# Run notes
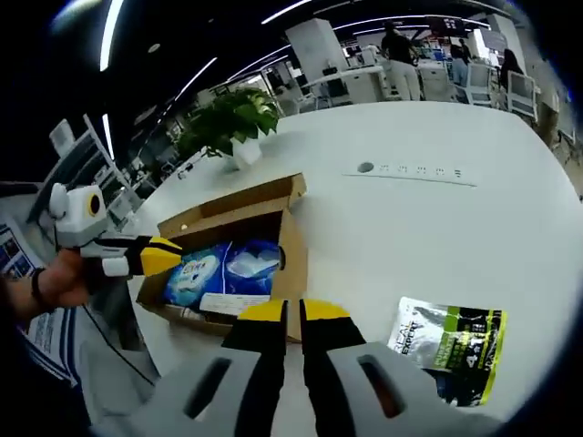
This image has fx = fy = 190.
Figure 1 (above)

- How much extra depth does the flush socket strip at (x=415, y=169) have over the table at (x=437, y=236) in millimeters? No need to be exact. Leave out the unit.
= 111
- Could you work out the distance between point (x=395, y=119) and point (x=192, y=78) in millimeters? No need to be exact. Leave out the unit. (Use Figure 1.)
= 6065
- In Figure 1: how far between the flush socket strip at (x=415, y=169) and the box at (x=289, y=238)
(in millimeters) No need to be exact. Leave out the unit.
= 296
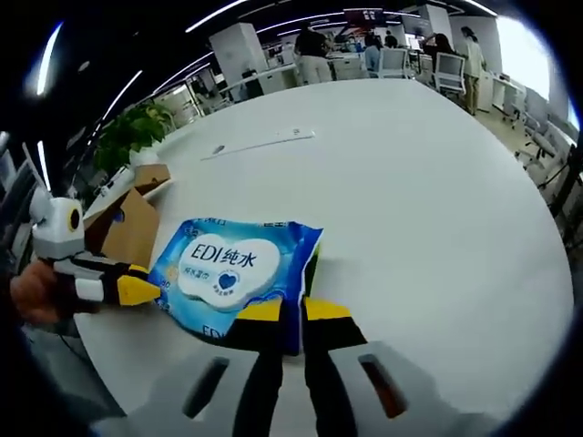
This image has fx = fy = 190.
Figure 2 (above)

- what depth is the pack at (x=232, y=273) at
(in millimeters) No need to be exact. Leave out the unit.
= 145
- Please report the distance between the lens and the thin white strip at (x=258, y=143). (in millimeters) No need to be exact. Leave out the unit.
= 397
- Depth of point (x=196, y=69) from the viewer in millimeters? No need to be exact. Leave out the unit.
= 3933
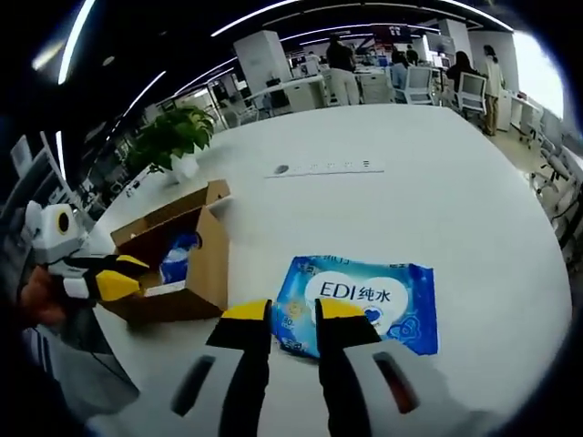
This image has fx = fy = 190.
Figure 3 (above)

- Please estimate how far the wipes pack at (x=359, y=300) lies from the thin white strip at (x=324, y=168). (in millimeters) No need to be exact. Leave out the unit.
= 325
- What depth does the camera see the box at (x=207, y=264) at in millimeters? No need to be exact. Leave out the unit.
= 240
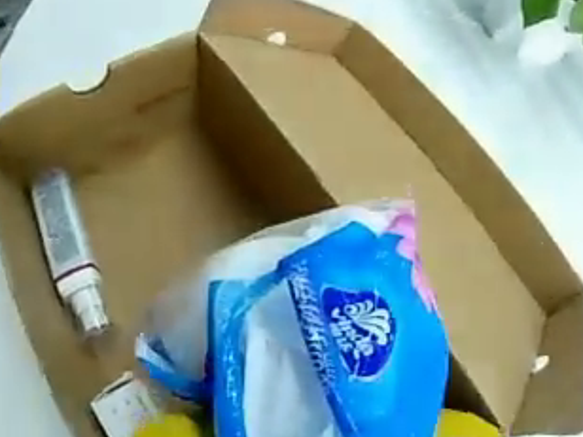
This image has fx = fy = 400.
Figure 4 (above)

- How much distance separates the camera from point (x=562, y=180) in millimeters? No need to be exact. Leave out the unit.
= 350
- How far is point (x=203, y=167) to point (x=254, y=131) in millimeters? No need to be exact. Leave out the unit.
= 74
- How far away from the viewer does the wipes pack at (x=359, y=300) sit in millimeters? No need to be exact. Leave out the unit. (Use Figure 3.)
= 169
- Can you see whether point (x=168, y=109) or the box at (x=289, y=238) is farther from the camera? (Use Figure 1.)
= point (x=168, y=109)
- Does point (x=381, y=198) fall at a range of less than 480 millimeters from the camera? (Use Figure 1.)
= Yes.
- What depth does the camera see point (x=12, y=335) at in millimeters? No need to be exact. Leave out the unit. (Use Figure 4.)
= 212
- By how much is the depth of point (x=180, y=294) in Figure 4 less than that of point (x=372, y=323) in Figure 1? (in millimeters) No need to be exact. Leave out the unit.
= 76
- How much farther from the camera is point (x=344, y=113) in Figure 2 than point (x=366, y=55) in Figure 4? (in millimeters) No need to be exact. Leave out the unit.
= 77
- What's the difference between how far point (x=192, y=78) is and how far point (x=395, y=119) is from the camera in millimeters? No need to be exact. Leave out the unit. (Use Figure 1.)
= 3506
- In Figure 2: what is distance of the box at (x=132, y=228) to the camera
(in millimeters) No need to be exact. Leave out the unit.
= 227
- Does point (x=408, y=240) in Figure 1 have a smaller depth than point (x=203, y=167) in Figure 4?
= Yes.
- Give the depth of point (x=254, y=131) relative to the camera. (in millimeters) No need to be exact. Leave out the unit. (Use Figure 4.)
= 227
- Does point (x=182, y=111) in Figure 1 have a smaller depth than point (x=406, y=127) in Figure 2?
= No.
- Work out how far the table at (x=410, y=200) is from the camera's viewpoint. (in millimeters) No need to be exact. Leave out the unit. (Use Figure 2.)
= 193
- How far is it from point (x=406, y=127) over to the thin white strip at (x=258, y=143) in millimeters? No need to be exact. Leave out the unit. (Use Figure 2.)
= 312
